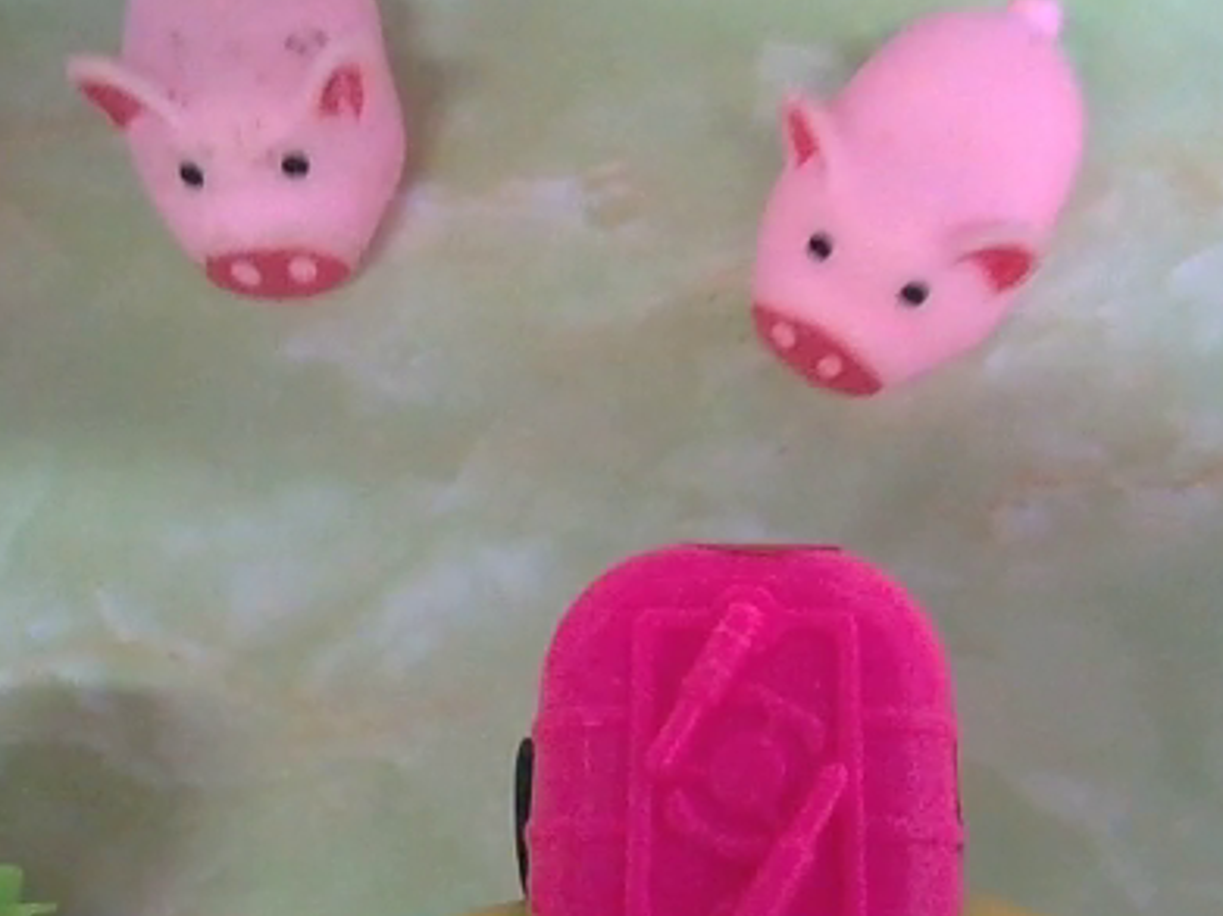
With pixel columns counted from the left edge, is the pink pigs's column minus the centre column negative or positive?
Positive.
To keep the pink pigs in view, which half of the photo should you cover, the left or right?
Left.
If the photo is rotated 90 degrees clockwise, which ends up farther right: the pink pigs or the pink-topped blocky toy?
The pink pigs.
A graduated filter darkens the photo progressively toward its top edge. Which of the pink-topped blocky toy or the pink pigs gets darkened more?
The pink pigs.
